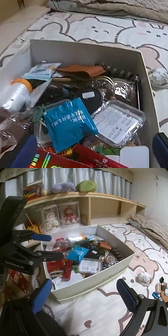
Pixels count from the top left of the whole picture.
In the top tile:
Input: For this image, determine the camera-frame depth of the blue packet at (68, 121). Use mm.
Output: 215
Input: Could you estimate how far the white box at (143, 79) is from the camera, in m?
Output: 0.286
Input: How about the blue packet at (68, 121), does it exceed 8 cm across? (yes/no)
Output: no
